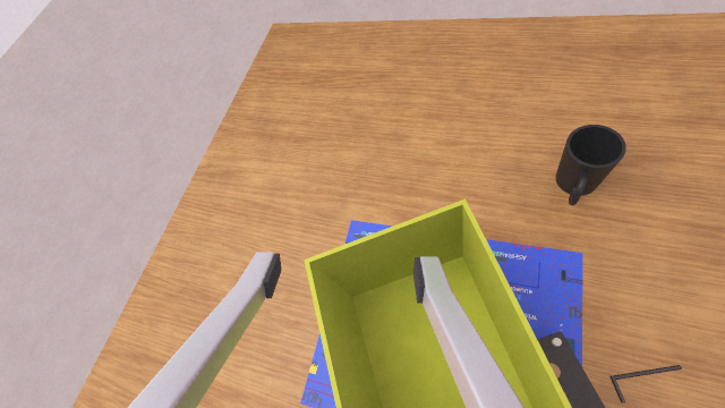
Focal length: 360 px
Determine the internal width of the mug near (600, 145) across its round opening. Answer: ~2.6 in.
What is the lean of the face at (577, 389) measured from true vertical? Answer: ~90 degrees.
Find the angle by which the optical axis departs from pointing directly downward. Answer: ~30 degrees.
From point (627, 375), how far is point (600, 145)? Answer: ~12.8 in.
